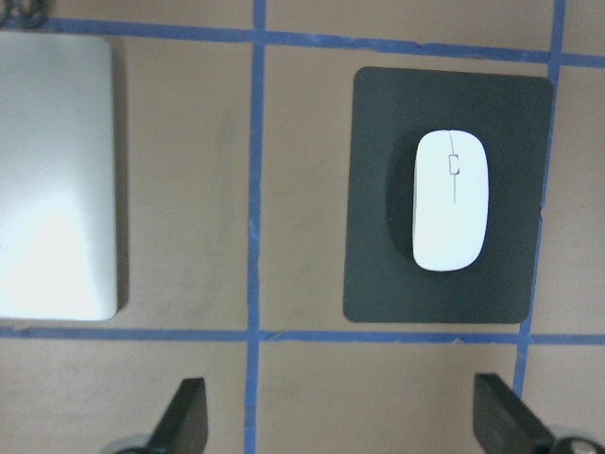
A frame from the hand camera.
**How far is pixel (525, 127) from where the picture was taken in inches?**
Its depth is about 14.1 inches.

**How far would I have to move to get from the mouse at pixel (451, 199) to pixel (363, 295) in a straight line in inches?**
approx 4.2 inches

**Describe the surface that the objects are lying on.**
It is a tan surface divided into a grid by blue lines.

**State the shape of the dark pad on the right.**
It is a rectangle with rounded corners.

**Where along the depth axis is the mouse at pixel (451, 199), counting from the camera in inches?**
I'd say 13.2 inches.

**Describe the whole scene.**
A white computer mouse rests on a dark rectangular pad, on a tan surface crossed by blue lines. A pale silvery, flat object with rounded corners lies at the left, partly out of view. Dark gripper parts show along the bottom edge, and another dark object is cut off at the top left.

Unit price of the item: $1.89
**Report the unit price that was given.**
$1.89

